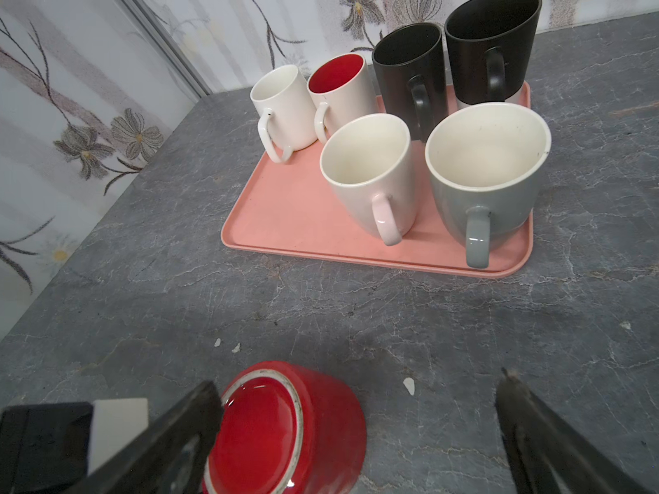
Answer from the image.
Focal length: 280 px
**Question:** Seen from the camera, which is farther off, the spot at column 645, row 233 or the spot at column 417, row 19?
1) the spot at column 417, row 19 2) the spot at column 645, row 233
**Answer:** 1

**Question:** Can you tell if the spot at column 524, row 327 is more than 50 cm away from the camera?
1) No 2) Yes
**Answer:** 1

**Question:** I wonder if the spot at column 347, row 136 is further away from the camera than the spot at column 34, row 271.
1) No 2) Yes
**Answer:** 1

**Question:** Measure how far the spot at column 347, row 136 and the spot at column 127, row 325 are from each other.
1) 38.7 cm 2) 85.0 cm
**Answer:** 1

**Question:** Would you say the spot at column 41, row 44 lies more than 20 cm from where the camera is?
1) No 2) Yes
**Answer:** 2

